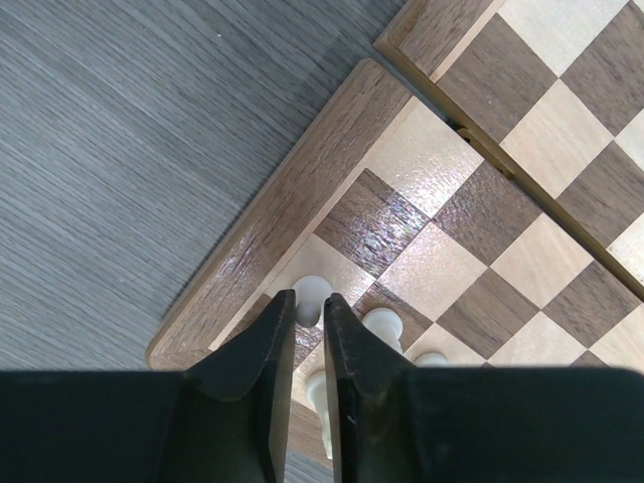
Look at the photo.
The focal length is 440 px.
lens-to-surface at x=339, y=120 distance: 142 millimeters
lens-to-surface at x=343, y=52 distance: 161 millimeters
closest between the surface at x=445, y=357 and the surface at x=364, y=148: the surface at x=364, y=148
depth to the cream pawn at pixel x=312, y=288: 157 millimeters
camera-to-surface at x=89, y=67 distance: 157 millimeters
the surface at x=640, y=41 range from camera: 141 millimeters
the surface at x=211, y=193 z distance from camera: 175 millimeters
